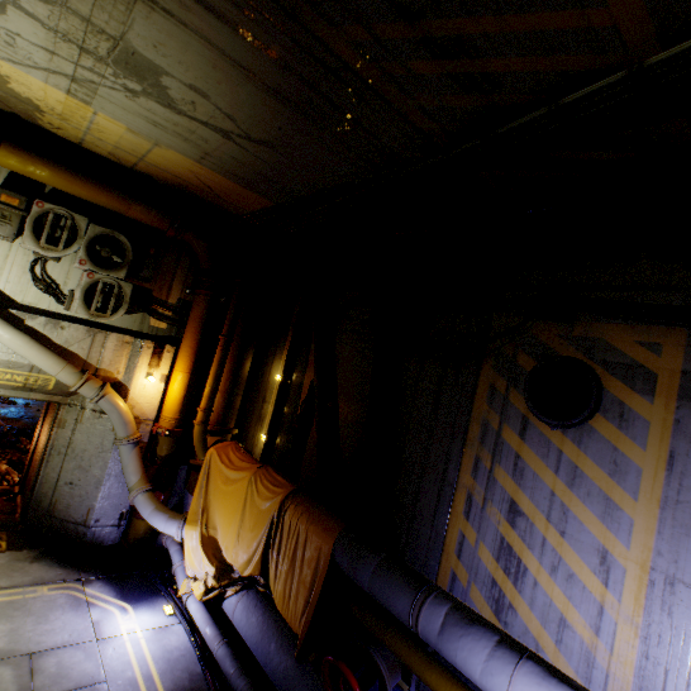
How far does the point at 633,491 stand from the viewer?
13.7ft

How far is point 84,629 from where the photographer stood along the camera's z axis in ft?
18.9

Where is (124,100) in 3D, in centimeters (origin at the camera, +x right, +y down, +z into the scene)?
(-295, -326, 511)

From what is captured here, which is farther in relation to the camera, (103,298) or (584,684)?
(103,298)

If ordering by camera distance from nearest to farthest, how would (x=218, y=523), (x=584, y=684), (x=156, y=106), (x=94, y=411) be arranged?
(x=584, y=684) → (x=156, y=106) → (x=218, y=523) → (x=94, y=411)

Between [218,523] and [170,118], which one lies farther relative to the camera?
[218,523]

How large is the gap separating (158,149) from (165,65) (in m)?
2.40

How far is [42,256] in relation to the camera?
6981 mm

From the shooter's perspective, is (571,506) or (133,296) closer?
(571,506)

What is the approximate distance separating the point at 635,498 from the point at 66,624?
7382 millimetres

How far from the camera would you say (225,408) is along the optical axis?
8689mm

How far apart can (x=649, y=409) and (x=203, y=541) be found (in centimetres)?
664

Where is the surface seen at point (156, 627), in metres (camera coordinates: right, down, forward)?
(-2.86, 4.22, 6.19)

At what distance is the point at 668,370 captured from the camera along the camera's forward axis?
4168 mm

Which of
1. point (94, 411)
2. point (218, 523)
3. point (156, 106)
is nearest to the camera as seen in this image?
point (156, 106)

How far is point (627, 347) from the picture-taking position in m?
4.46

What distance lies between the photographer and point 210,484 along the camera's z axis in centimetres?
747

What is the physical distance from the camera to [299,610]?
18.0 ft

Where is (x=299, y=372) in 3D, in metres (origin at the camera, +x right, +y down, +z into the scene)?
(-1.02, 0.57, 8.70)

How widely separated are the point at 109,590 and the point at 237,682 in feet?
9.42

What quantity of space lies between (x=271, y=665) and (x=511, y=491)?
387 cm

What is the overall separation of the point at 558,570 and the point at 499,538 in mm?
669

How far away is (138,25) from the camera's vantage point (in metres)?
3.73
